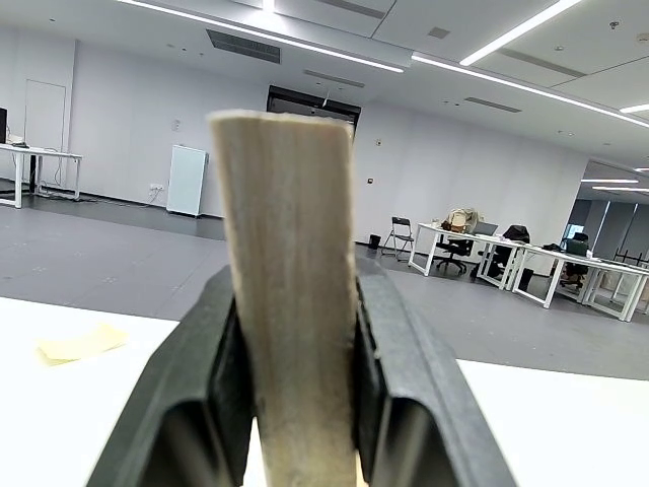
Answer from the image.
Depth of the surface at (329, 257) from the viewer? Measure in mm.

~59 mm

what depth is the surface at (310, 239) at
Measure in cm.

~5.8 cm

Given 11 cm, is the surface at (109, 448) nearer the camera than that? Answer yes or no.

Yes

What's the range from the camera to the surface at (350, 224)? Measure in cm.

~5.9 cm

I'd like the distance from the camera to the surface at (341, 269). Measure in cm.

~5.9 cm

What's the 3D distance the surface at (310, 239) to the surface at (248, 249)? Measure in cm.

~1.2 cm

